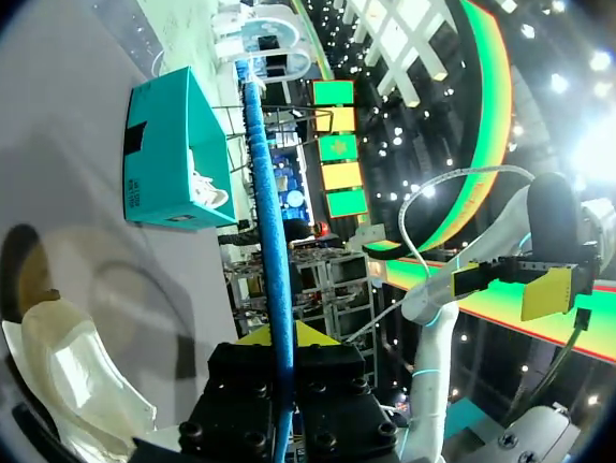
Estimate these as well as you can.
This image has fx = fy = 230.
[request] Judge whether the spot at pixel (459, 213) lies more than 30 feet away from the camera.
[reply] no
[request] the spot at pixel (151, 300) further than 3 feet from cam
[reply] no
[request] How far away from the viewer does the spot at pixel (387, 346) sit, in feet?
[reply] 19.6 feet
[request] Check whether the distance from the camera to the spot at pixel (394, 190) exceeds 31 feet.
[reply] no
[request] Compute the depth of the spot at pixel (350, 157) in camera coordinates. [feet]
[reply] 23.3 feet
